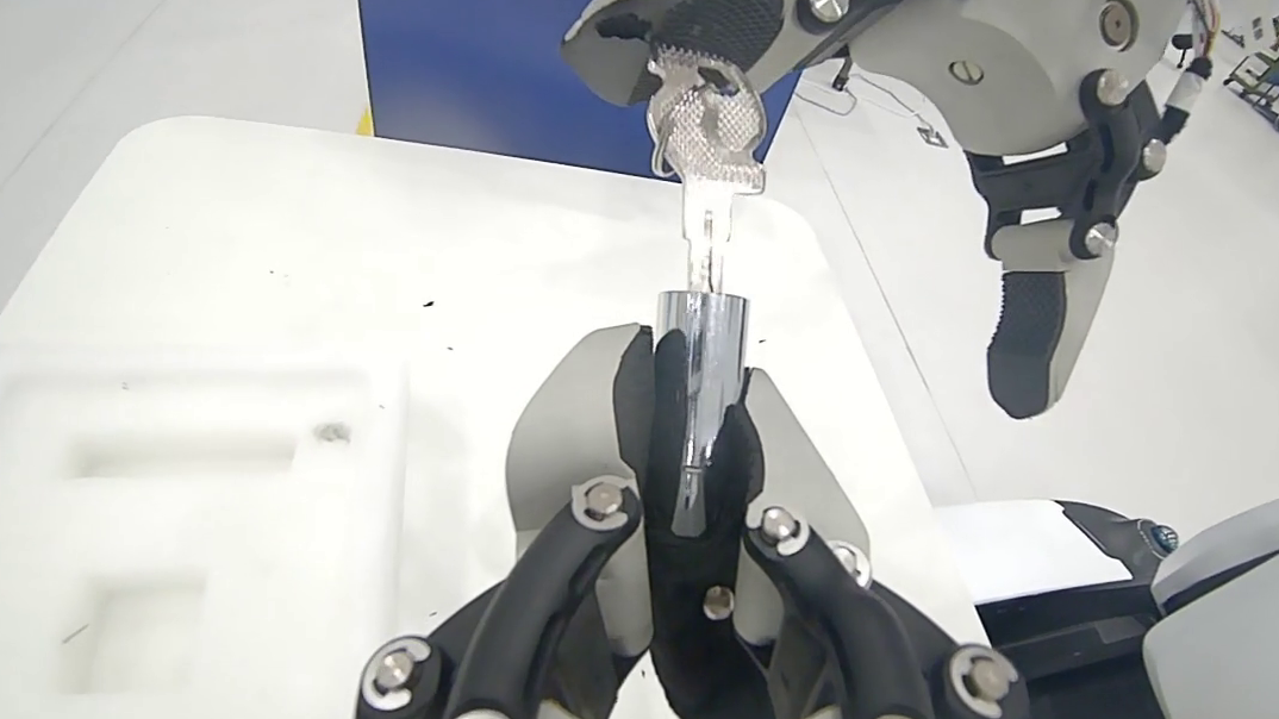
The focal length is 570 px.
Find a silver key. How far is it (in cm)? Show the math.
Pixel: (706, 119)
Opposite edges: (707, 57), (707, 291)
Size in pixels = 291 - 57 = 234 px
Physical size ~ 4.9 cm
Depth = focal length * physical size / size in pixels = 570 * 4.9 / 234 = 11.9 cm
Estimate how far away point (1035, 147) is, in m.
0.14
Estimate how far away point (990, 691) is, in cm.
6.8
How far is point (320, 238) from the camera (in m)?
0.41
